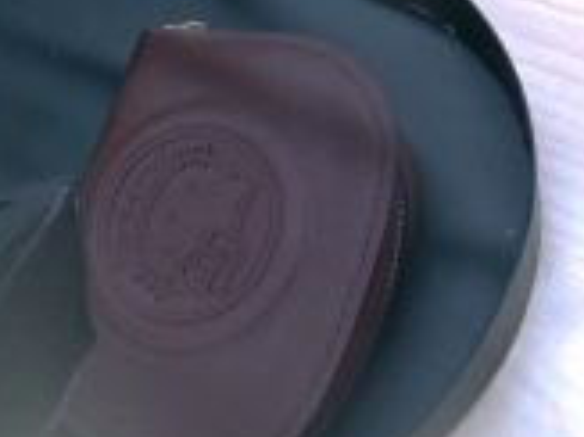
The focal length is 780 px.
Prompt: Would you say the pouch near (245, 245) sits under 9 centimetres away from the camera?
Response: no

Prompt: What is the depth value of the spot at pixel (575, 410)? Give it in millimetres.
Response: Roughly 174 millimetres from the viewpoint.

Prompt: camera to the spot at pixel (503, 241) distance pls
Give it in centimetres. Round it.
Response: Somewhere near 19 centimetres.

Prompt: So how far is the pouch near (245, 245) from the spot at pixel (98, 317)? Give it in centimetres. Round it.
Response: Approximately 4 centimetres.

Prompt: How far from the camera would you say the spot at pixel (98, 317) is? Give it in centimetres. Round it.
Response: The camera is 19 centimetres from the spot at pixel (98, 317).

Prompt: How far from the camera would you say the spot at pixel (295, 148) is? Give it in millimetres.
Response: Approximately 178 millimetres.

